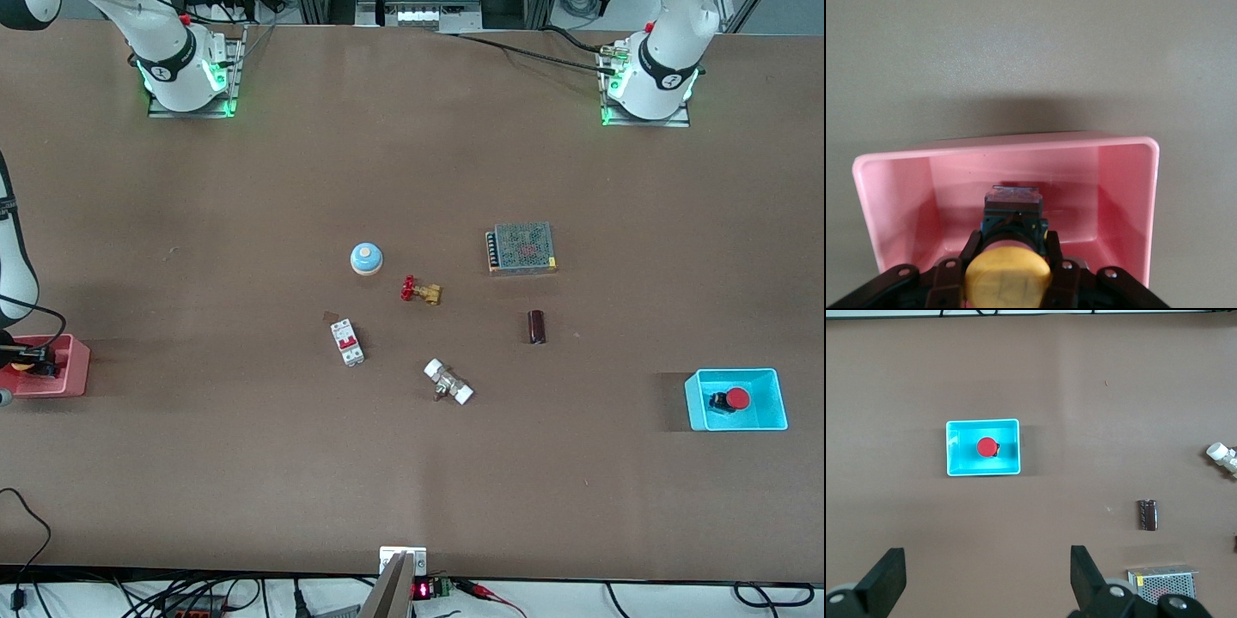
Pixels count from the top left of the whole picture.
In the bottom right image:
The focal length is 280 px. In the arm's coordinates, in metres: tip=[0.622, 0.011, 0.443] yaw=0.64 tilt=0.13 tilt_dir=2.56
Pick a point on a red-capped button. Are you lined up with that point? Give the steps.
Red-capped button: at (986, 447)
Where the gripper would land: (1013, 482)
Gap right in the picture ~ -0.046 m
Gap up in the picture ~ 0.075 m
Picture right, in the arm's axes = (cos(yaw), sin(yaw)) = (cos(0.64), sin(0.64)) = (0.802, 0.597)
Picture up, in the arm's axes = (-sin(yaw), cos(yaw)) = (-0.597, 0.802)
Move = gap right * picture right + gap up * picture up = -0.046 * (0.802, 0.597) + 0.075 * (-0.597, 0.802) = (-0.082, 0.033) m
Goal = tip + move = (0.622, 0.011) + (-0.082, 0.033) = (0.540, 0.044) m
Distance to move = sqrt((-0.082)**2 + 0.033**2) = 0.088 m
Lined up (within 0.02 m)? 0.088 >= 0.02, so no
